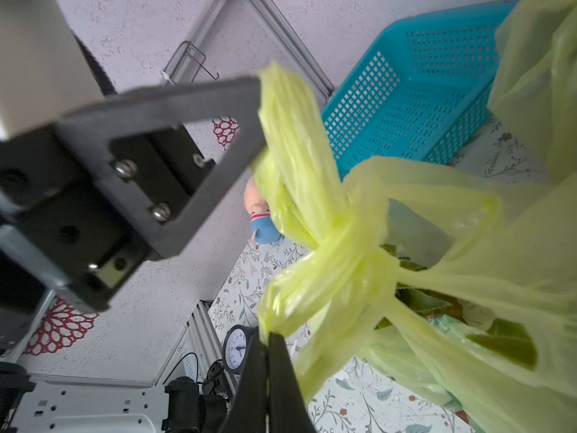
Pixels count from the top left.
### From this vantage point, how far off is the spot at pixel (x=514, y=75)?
20.2 cm

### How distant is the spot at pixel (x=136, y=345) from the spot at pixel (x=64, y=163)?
79.7 cm

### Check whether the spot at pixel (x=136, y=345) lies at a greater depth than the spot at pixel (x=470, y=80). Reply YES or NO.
YES

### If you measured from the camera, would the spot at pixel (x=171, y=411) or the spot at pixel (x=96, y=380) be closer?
The spot at pixel (x=171, y=411)

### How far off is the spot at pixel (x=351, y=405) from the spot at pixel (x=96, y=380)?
70.5 cm

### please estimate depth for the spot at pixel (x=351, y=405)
36.1 cm

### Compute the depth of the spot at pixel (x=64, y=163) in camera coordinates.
8.0 cm

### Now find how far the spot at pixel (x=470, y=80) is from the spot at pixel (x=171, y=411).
72.1 cm

